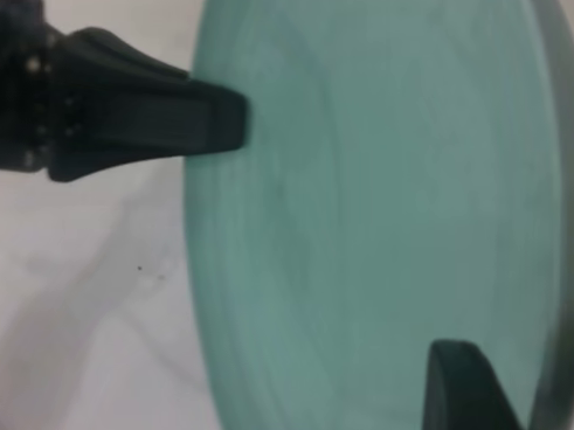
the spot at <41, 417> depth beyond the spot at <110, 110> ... 0.247 meters
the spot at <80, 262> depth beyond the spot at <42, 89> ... 0.291 meters
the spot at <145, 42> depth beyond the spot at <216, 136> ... 0.323 meters
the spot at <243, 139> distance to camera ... 0.306 meters
